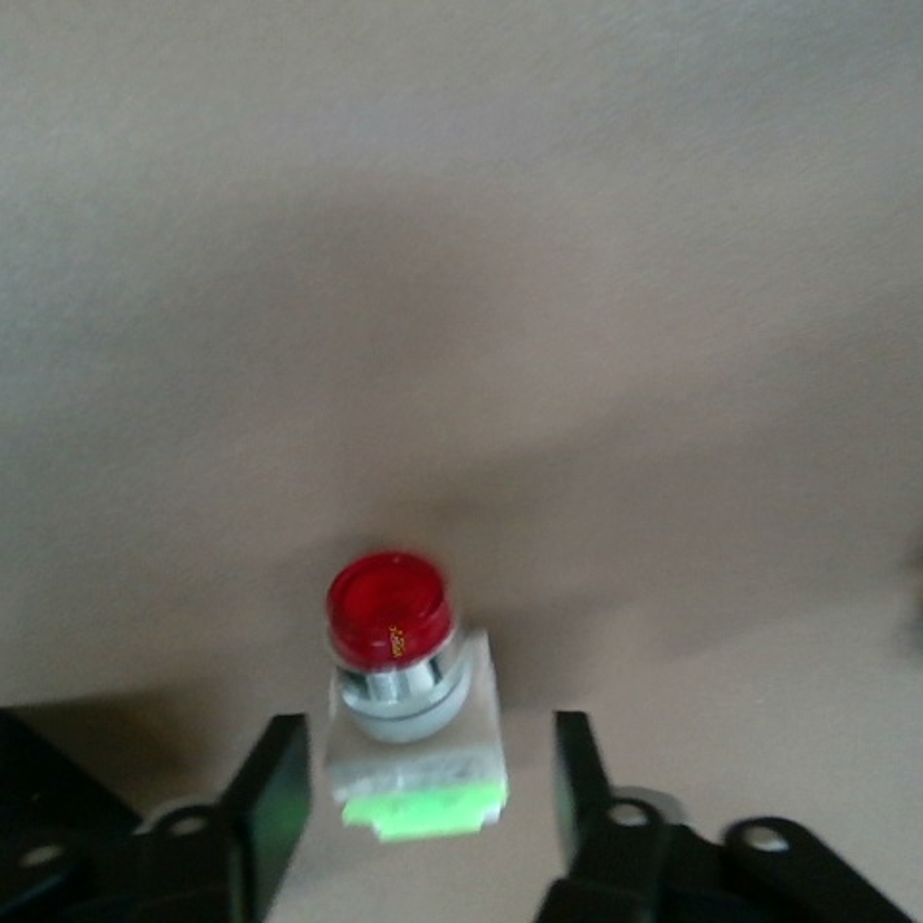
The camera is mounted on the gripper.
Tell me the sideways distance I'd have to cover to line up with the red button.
My estimate is 0.8 cm left.

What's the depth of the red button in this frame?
Close to 15.0 cm.

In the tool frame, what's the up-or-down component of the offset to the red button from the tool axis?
That's 3.4 cm up, gripper frame.

